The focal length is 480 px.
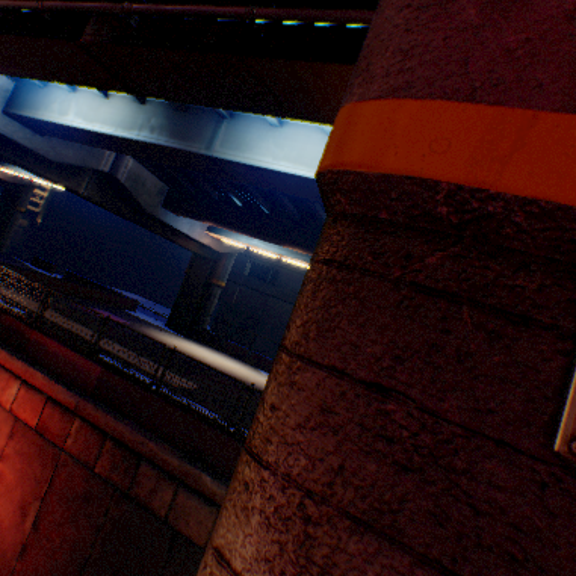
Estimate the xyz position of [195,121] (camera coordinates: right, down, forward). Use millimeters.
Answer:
(-2910, -5232, 14412)

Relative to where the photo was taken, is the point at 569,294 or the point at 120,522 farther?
the point at 120,522

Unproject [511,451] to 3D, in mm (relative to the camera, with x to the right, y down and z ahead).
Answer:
(670, 481, 1598)

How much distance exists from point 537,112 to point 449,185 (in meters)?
0.38

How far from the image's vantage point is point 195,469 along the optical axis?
1156cm

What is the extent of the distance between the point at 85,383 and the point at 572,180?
1400 cm

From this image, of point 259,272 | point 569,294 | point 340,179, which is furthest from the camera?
point 259,272

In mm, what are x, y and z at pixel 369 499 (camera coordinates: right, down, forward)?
(258, 681, 1710)

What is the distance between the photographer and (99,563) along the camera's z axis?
12196 millimetres

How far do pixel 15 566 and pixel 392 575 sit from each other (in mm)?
14995

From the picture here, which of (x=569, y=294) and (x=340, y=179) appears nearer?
(x=569, y=294)

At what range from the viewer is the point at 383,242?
1.86 metres

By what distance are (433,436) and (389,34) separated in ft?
5.27

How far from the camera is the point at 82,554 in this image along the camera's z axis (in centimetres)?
1240

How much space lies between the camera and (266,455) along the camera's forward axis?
75.0 inches

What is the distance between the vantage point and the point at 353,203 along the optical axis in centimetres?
195

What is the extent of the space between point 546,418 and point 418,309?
485mm

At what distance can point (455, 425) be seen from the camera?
1.66 meters

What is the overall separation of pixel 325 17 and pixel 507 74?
5814 millimetres

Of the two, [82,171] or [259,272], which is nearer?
[82,171]

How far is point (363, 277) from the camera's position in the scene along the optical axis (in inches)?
73.4

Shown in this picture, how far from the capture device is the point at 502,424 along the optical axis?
1617 millimetres

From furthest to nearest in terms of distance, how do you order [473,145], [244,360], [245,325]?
[245,325] > [244,360] > [473,145]
